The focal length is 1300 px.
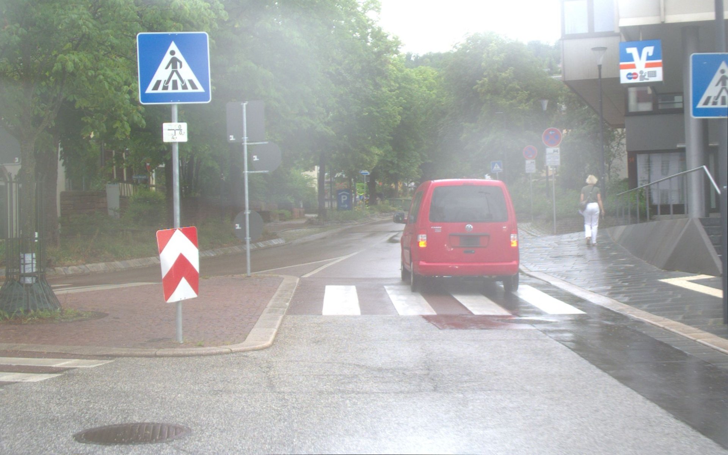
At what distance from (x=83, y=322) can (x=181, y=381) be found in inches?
201

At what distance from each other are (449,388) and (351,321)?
5.53 meters

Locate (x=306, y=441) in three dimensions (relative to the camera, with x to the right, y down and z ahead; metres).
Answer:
(-0.36, 1.42, 8.45)

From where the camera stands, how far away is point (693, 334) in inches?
566

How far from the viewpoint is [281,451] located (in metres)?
8.04

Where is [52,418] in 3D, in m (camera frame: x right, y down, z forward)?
(-2.21, 1.39, 9.28)

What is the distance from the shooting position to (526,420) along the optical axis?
903 cm

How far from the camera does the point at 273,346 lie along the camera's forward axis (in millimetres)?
13502

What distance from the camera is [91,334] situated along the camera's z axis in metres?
14.7

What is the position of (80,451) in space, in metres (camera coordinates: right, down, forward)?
(-1.77, 1.43, 8.17)

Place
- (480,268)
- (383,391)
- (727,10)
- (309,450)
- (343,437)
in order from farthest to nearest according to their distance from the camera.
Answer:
(727,10) → (480,268) → (383,391) → (343,437) → (309,450)

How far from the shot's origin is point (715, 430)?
8.82 m

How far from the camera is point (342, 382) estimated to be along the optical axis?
1115cm

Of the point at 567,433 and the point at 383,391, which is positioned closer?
the point at 567,433

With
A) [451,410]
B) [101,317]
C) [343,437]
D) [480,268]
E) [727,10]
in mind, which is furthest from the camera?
[727,10]

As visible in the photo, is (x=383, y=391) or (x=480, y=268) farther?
(x=480, y=268)

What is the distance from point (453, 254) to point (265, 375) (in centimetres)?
889

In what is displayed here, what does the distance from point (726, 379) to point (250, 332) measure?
5104 millimetres

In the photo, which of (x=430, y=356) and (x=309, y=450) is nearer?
(x=309, y=450)

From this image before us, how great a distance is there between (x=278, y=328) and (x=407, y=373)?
369 centimetres

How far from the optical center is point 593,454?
8064 mm

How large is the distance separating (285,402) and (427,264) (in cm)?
1041

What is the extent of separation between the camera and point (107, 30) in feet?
50.7
